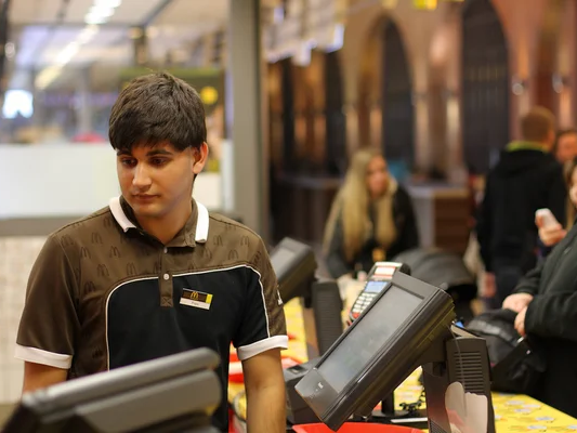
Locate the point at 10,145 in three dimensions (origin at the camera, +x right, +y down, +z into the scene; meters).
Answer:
(-1.70, -0.43, 6.23)

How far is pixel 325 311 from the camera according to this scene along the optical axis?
3.27 metres

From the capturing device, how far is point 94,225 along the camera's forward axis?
1971 millimetres

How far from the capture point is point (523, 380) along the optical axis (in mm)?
3090

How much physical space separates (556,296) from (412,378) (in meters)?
0.60

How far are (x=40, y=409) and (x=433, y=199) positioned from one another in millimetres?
11467

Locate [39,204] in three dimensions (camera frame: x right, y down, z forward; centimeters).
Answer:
(-151, -8, 620)

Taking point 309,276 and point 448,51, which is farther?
point 448,51

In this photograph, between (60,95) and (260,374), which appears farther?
(60,95)

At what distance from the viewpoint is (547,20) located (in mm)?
11838

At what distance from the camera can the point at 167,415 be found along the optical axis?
42.6 inches

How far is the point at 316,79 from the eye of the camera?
20.2 metres

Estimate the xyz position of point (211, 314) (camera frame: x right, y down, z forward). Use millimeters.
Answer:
(-148, 188, 1967)

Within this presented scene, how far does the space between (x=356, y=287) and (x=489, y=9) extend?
958 cm

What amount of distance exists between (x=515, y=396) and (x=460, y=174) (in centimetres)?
1119

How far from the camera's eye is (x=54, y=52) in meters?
7.65

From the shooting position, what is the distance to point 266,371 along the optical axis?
2.05 metres

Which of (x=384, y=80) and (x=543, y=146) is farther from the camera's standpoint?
(x=384, y=80)

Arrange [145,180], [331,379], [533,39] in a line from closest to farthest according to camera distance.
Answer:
[145,180], [331,379], [533,39]

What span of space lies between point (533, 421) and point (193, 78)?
426 cm

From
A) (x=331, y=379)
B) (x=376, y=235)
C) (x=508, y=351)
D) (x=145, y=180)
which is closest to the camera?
(x=145, y=180)

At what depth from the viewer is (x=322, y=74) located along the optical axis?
65.3ft

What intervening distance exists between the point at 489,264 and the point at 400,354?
4871 millimetres
